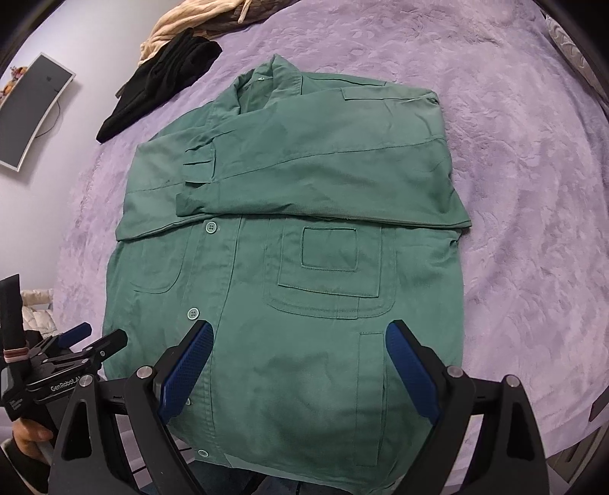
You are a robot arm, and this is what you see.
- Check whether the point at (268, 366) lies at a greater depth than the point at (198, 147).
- no
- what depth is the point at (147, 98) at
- Its depth is about 396 mm.
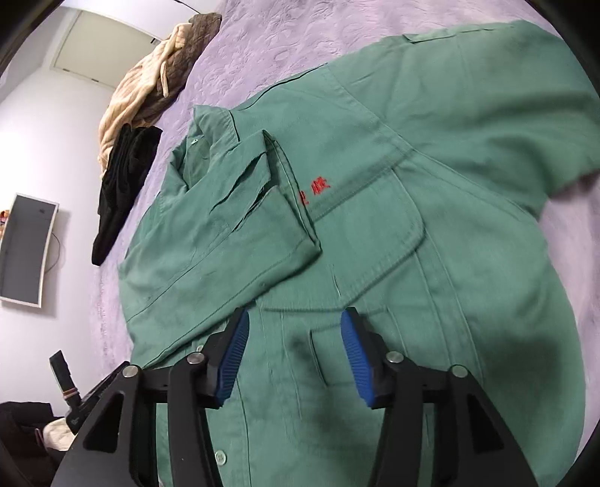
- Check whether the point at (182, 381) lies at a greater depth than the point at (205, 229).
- no
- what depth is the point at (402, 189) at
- Its depth is about 120 mm.
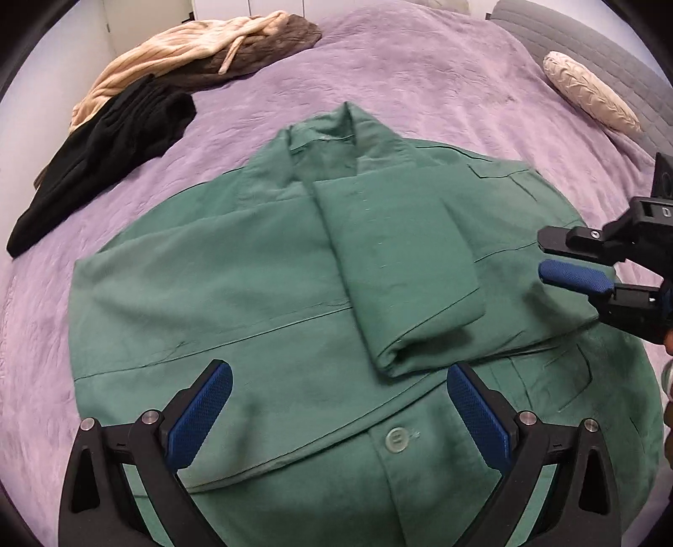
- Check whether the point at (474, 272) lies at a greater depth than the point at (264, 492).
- yes
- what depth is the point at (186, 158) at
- Its depth is about 252 mm.
